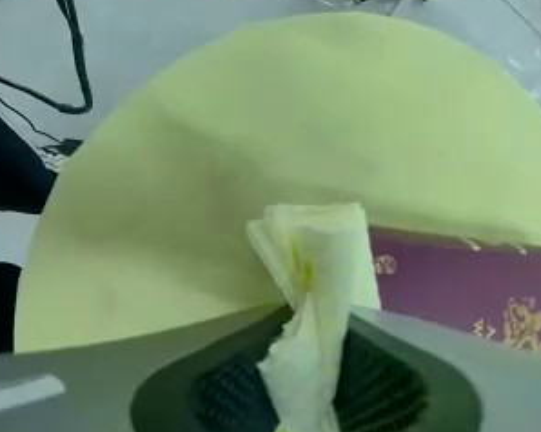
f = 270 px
Is point (427, 218) more than 41 centimetres from where the picture was taken?
[A] Yes
[B] No
-> [B] No
How much farther than point (472, 289) is point (478, 204) from the camera?
[A] 5.4 centimetres
[B] 8.1 centimetres
-> [A] 5.4 centimetres
What's the depth of the book @ (489, 294) in this frame?
[A] 5.0 centimetres
[B] 7.9 centimetres
[C] 20.3 centimetres
[D] 12.7 centimetres
-> [D] 12.7 centimetres
If I drew a straight line from point (478, 249) to the book @ (489, 294), how long would it be?
[A] 2.8 centimetres
[B] 0.9 centimetres
[C] 1.6 centimetres
-> [A] 2.8 centimetres
Please tell me the depth of point (200, 238) as seen from the camera.
[A] 3.3 centimetres
[B] 15.8 centimetres
[C] 7.3 centimetres
-> [B] 15.8 centimetres
For this image, is the camera closer to point (478, 249) or not, when compared with point (135, 19)?
[A] No
[B] Yes
-> [B] Yes
